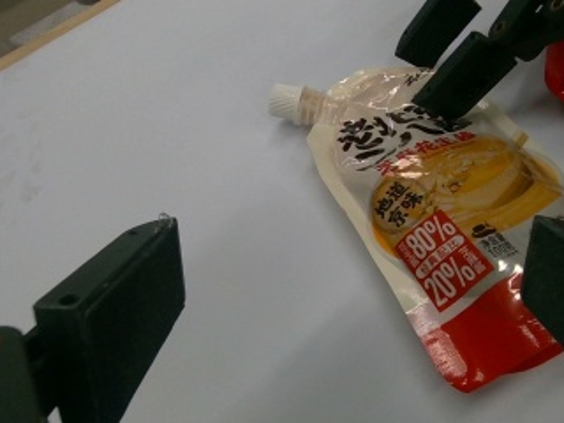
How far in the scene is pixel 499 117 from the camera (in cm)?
16.9

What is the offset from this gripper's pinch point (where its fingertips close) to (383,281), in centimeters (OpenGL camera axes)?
(2.2, -2.0, -3.7)

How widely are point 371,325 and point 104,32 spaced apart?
33.8cm

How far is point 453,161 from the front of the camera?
0.15 m

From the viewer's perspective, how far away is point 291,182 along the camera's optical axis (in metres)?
0.19

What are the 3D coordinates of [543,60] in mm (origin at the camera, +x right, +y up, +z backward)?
(136, 79, -188)

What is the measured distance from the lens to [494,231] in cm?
12.4

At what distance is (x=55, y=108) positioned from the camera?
11.49 inches

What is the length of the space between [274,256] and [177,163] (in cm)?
9.0

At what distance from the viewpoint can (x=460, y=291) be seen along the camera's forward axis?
12.2 centimetres

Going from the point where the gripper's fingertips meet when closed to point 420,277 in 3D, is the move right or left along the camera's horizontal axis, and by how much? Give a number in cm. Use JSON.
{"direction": "right", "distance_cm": 3.2}

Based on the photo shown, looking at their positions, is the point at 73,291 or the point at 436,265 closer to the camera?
the point at 73,291

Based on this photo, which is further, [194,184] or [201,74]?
[201,74]

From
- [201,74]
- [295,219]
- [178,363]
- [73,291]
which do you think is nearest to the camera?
[73,291]

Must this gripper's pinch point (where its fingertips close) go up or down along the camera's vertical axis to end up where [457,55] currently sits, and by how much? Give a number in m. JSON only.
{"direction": "up", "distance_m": 0.072}

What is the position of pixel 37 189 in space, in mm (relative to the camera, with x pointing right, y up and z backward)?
(-148, 13, -243)

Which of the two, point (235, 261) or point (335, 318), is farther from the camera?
point (235, 261)

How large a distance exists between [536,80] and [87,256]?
24.4cm

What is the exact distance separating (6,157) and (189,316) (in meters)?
0.20

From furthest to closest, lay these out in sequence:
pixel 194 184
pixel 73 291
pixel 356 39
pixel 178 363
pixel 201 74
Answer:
pixel 201 74 → pixel 356 39 → pixel 194 184 → pixel 178 363 → pixel 73 291

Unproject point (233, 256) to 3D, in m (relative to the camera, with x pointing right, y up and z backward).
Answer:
(-0.022, -0.020, -0.176)

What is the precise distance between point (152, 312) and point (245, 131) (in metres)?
0.15

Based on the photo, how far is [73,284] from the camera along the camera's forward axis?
6.8 centimetres

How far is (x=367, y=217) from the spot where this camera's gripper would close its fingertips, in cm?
4.9

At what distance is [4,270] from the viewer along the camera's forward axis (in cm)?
21.1

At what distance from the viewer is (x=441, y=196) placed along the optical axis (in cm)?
14.1

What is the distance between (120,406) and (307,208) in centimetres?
12.1
